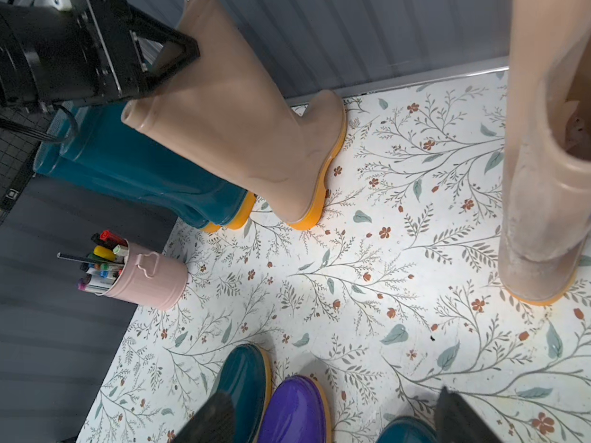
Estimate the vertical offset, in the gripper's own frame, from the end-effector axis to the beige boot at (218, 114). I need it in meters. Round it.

Up: 0.04 meters.

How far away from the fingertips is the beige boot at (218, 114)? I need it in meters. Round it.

Around 0.31 meters.

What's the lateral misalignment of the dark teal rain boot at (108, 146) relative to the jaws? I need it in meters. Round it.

Left: 0.29 meters.

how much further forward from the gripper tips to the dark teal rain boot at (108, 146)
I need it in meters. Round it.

Around 0.34 meters.

